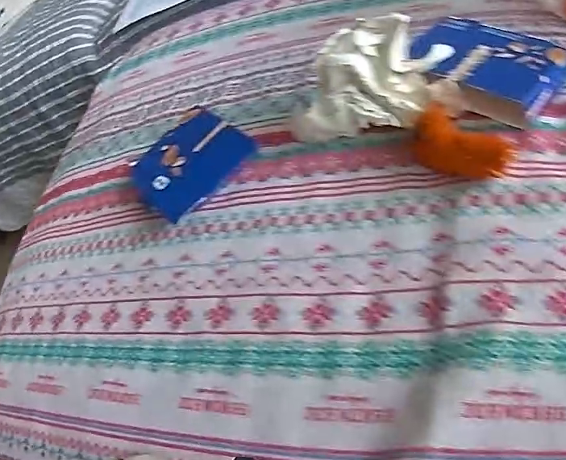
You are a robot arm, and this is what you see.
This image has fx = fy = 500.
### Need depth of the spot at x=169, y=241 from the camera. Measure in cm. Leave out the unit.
31

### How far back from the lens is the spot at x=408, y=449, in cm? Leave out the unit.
17

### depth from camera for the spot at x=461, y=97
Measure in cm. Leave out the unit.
26

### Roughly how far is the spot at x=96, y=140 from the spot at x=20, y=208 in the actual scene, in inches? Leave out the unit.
23

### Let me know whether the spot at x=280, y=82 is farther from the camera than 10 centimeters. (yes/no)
yes

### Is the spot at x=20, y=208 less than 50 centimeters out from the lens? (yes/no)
no

